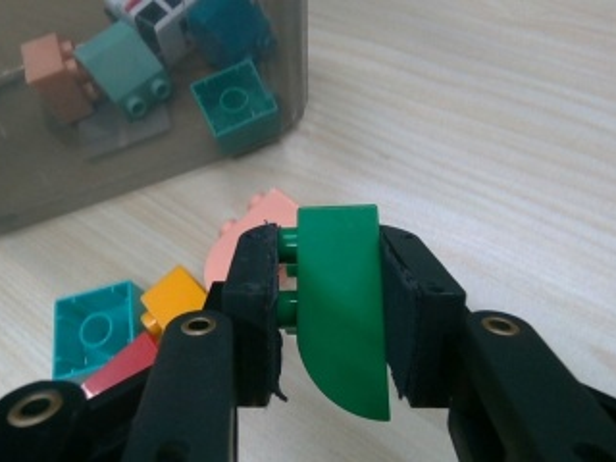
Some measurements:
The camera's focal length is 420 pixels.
Operator: Estimate the distance from the camera to the green curved brick seen at (343, 308).
Robot: 0.092 meters
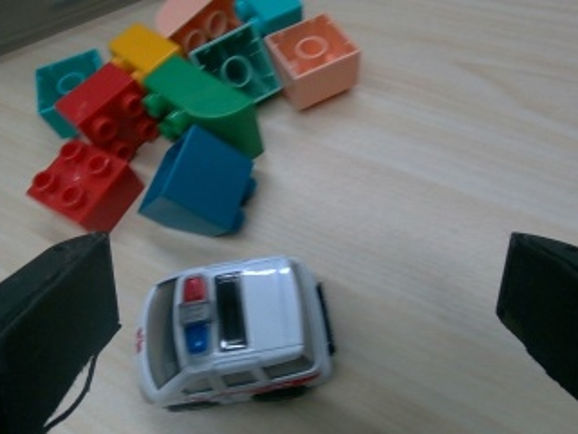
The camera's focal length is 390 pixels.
Operator: Estimate the distance from the camera to pixel (107, 322).
Robot: 0.078 meters
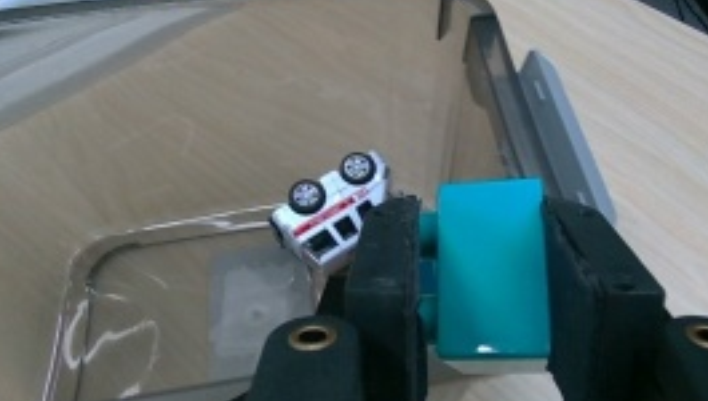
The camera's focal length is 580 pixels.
Operator: Estimate the distance from the camera to the small white toy car seen at (332, 207).
Robot: 0.274 meters
